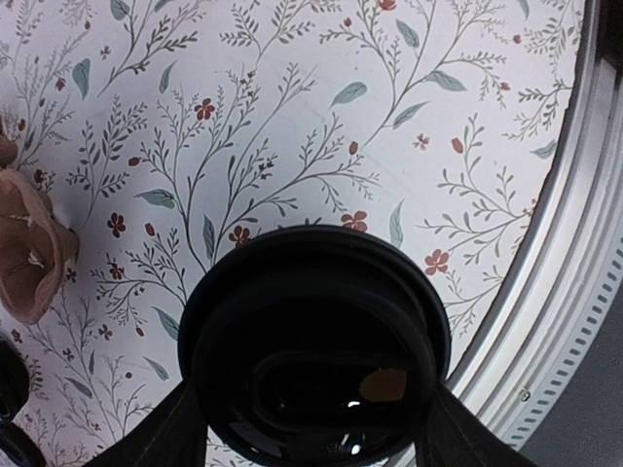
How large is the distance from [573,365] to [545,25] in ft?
0.974

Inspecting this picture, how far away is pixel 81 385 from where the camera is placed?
24.1cm

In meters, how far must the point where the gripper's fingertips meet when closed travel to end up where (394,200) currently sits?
0.144

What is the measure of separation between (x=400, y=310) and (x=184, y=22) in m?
0.228

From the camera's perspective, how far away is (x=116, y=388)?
0.239 m

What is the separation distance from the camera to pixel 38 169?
0.210 metres

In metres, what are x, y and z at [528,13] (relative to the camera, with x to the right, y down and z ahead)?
(0.170, -0.167, 0.181)

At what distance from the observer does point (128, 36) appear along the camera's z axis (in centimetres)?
19.3

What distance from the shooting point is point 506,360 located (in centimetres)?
22.3

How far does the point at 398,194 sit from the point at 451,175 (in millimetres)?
39

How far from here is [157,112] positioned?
0.662 ft

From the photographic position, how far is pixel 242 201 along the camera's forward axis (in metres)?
0.210

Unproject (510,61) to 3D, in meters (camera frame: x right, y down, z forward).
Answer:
(0.146, -0.121, 0.188)

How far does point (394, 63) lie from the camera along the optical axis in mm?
193

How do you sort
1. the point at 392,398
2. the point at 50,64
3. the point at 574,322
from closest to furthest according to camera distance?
the point at 392,398 < the point at 50,64 < the point at 574,322

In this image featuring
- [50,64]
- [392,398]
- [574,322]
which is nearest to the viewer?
[392,398]

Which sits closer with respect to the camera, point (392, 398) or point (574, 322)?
point (392, 398)

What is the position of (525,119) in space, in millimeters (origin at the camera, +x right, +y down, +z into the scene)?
(155, -79, 195)

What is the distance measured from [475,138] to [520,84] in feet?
0.198

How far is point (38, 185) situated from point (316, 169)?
9.07 inches

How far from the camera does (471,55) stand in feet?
0.622

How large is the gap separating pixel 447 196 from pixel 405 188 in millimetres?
30

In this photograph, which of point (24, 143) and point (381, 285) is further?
point (24, 143)

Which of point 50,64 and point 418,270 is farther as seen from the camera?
point 50,64

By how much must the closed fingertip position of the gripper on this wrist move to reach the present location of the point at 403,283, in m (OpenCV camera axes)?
(0.028, -0.036, 0.001)

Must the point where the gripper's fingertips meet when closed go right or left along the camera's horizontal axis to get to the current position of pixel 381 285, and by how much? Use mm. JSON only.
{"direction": "right", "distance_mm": 19}

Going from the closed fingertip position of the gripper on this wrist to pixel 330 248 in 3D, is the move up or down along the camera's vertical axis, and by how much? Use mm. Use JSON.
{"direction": "up", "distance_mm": 46}
